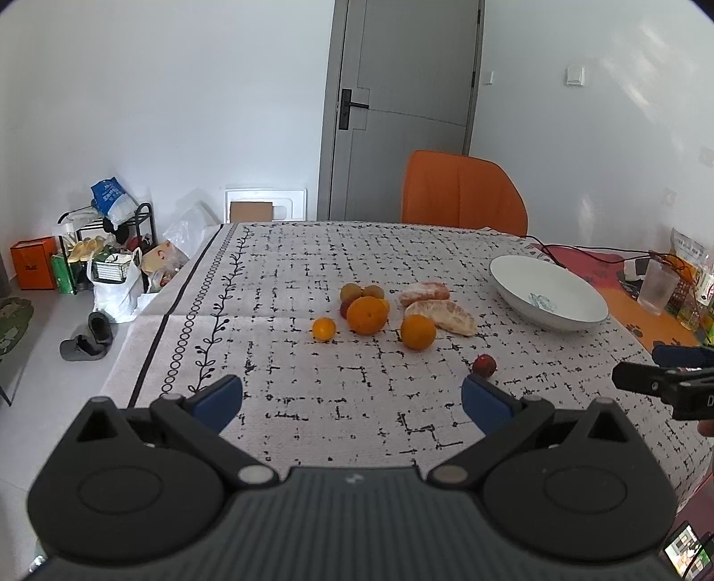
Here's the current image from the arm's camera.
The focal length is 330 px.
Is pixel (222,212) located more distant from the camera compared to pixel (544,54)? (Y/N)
Y.

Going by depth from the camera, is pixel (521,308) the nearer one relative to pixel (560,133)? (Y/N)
Y.

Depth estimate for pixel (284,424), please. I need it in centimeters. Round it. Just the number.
25

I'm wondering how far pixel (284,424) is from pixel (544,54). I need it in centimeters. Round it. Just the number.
170

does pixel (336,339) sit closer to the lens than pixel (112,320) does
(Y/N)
Y.

